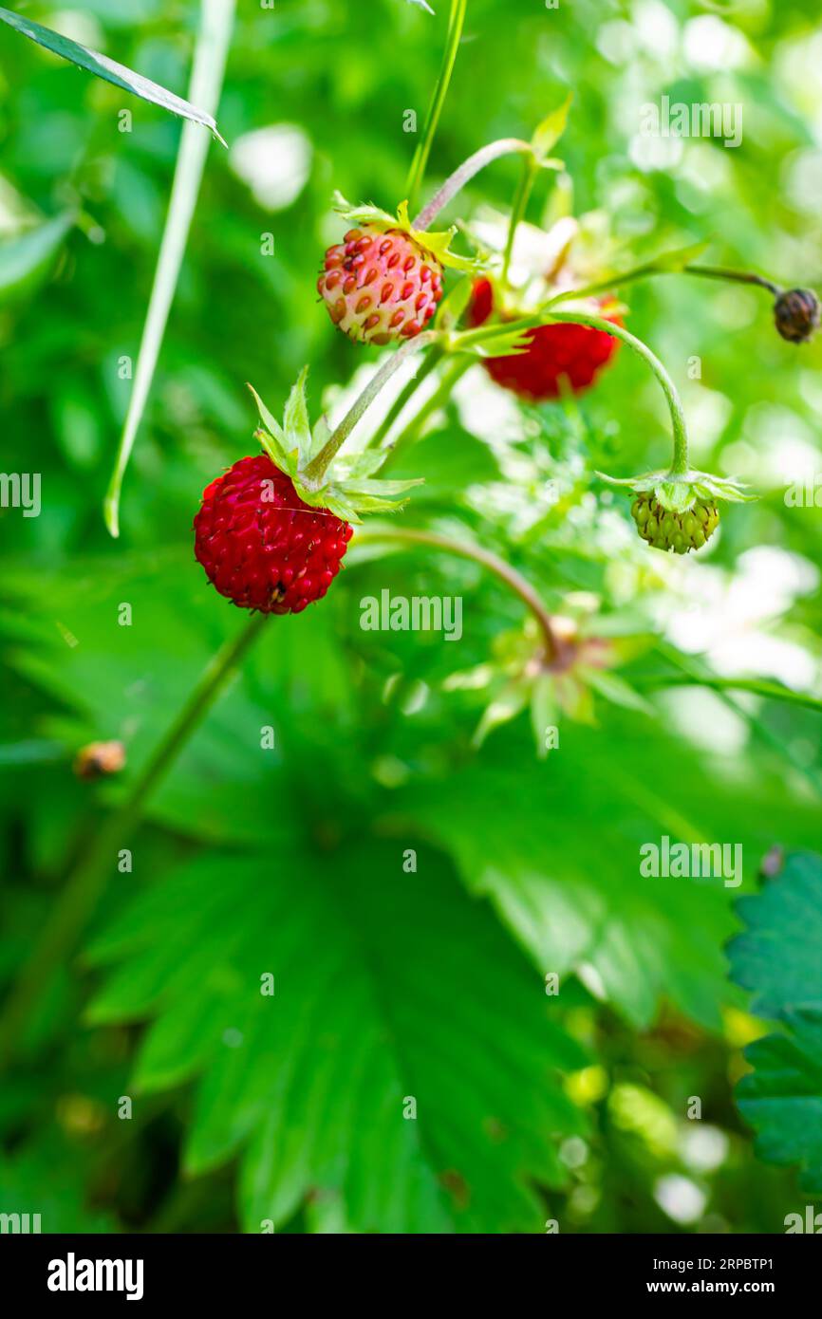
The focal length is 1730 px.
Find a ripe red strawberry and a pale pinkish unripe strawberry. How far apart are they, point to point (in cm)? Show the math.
Ripe red strawberry: at (267, 540), depth ≈ 13.6 cm
Pale pinkish unripe strawberry: at (381, 285), depth ≈ 13.2 cm
Gap in the image plane ≈ 2.1 cm
Depth gap = 13.6 - 13.2 = 0.4 cm
Total distance = sqrt(gap in the image plane^2 + depth gap^2) = sqrt(2.1^2 + 0.4^2) = 2.1 cm
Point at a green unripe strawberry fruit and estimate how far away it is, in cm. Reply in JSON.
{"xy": [675, 524], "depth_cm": 13.5}
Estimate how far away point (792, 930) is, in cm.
17.8
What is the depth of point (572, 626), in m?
0.182
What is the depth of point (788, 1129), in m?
0.168
